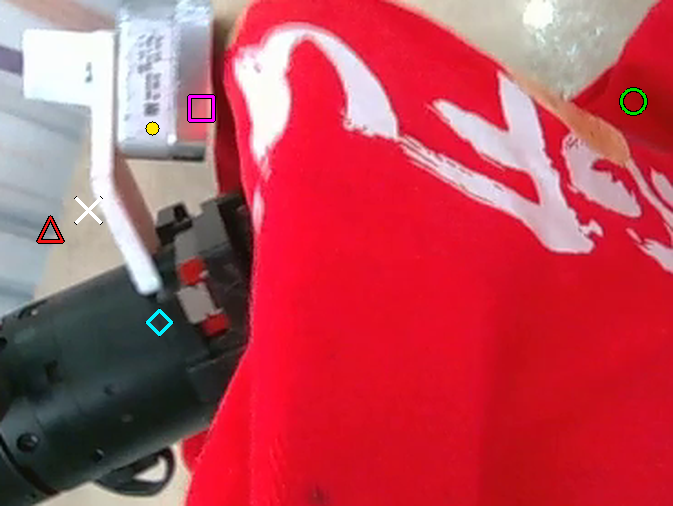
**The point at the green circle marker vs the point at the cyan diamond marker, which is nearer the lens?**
the point at the cyan diamond marker

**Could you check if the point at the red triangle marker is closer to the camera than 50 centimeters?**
no

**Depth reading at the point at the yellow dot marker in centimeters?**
18.4 centimeters

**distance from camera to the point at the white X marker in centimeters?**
66.5 centimeters

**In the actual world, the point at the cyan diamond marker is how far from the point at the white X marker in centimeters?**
50.8 centimeters

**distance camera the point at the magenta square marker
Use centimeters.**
18.5 centimeters

